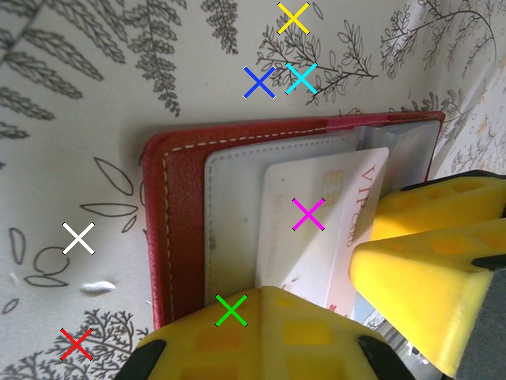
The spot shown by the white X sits 0.059 metres from the camera.
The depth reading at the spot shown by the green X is 0.076 metres.
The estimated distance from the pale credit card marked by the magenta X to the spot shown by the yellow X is 0.055 metres.
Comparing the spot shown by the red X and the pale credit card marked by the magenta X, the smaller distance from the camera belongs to the spot shown by the red X.
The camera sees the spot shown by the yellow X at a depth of 0.077 metres.
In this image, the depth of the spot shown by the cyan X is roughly 0.086 metres.
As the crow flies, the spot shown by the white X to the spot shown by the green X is 0.039 metres.
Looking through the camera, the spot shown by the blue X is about 0.077 metres away.
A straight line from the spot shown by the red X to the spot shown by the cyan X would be 0.085 metres long.
